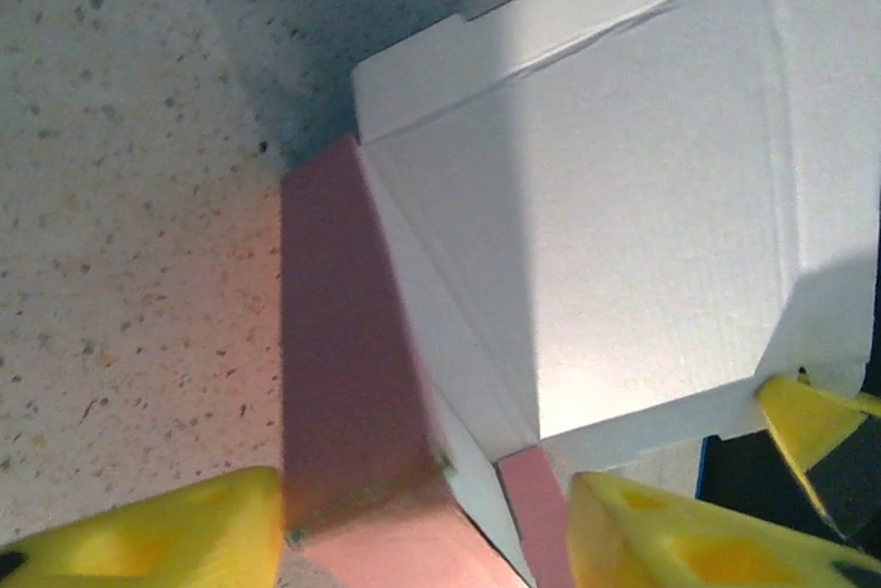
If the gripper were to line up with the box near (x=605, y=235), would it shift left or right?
right

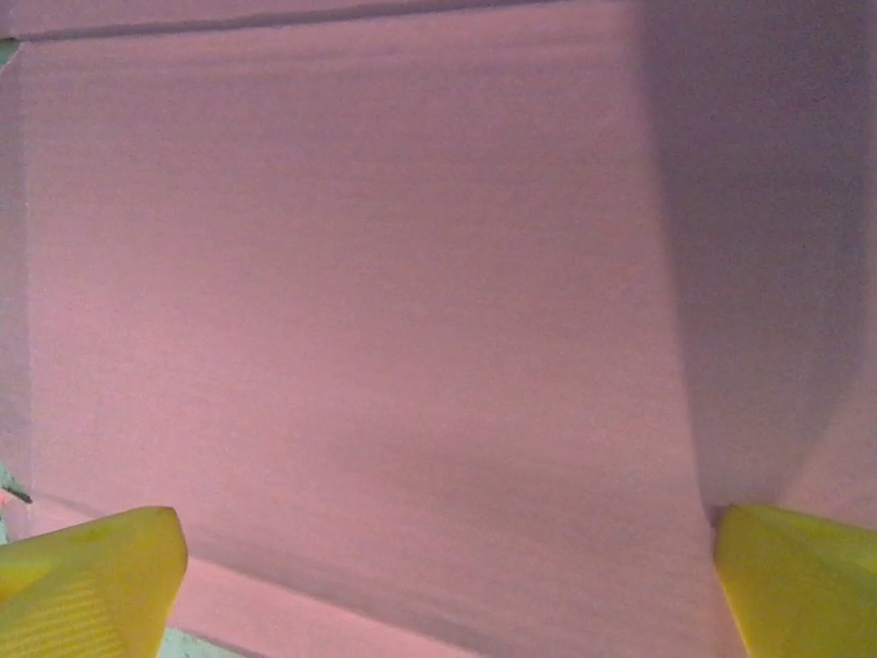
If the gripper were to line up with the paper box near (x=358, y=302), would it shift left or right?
left

